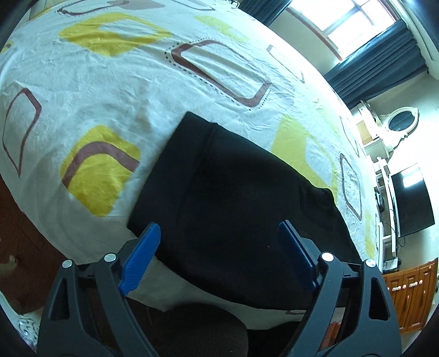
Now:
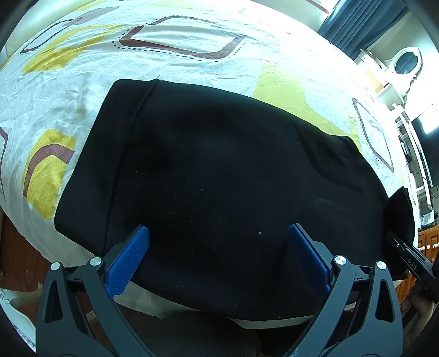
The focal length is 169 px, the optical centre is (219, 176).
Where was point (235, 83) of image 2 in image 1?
[261, 136]
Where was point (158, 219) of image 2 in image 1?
[212, 233]
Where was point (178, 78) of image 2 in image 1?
[224, 121]
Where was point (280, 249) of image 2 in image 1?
[276, 261]
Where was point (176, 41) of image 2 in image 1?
[220, 75]
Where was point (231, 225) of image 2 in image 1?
[254, 242]
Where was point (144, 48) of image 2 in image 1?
[193, 73]
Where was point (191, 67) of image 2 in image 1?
[232, 110]
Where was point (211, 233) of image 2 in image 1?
[242, 245]
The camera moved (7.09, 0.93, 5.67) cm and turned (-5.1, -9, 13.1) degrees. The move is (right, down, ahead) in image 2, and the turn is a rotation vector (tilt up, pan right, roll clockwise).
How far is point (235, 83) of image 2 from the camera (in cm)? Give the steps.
Match in image 1: (261, 136)
Lens distortion: too large to triangulate
Depth by eye ≈ 19.3 cm
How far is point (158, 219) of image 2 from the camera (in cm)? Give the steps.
Match in image 1: (212, 233)
Lens distortion: small
With the camera's turn undone = (212, 233) rotated by (5.1, 9, -13.1) degrees = (250, 214)
Disparity in x = 250 − 158 = 92 px
Pixels from centre = 250 − 219 = 31 px
Depth = (focal length × move right − pixels from centre × move ahead) ÷ disparity = (169 × 7.09 − 31 × 5.67) ÷ 92 = (1198.21 − 175.77) ÷ 92 = 1022.44 ÷ 92 = 11.1 cm
